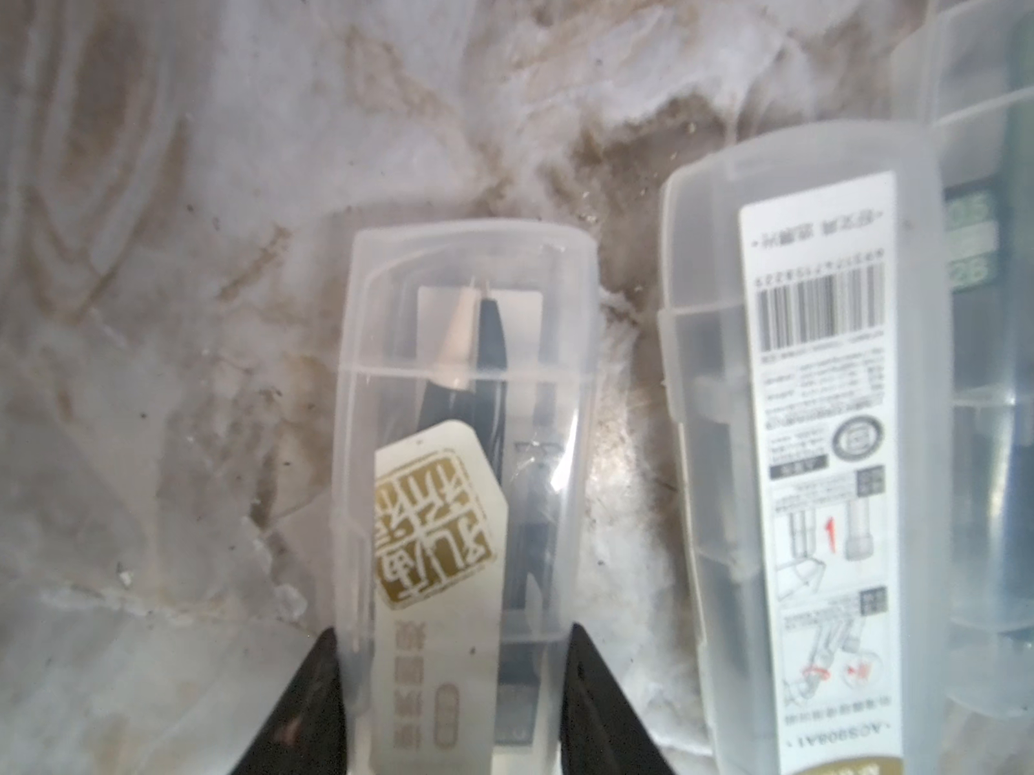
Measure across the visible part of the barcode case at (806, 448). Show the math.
True size ≈ 5.3 cm
Opposite edges: (681, 452), (949, 445)
Size in pixels = √((949 - 681)² + (452 - 445)²) = 268 px
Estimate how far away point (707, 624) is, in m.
0.088
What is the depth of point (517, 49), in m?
0.078
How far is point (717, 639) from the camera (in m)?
0.087
